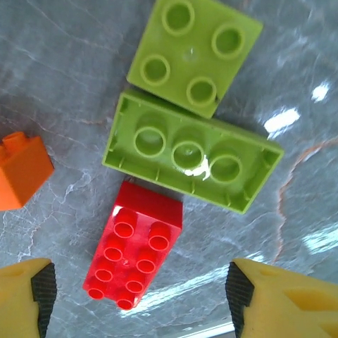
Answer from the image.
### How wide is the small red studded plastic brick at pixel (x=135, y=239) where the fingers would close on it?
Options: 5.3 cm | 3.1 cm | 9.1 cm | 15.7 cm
3.1 cm

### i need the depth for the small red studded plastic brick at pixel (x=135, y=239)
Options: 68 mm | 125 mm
125 mm

